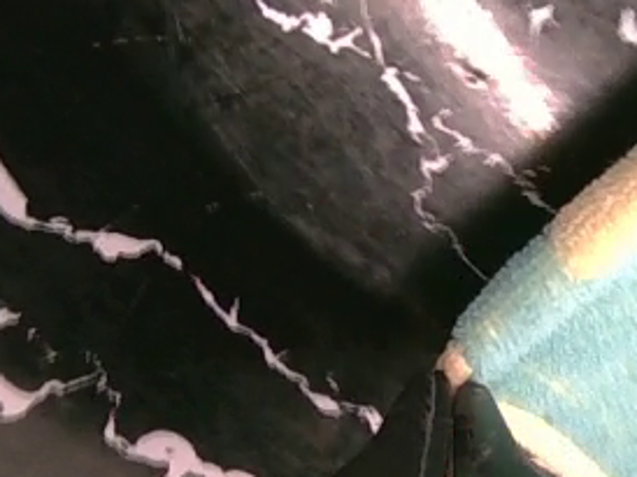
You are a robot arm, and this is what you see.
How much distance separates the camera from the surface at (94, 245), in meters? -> 0.140
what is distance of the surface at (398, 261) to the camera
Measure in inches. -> 5.9
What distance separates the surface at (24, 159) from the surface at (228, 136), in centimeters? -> 2.8
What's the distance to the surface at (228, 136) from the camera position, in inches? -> 5.4
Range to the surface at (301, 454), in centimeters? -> 16.2
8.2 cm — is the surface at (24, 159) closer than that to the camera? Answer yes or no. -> no
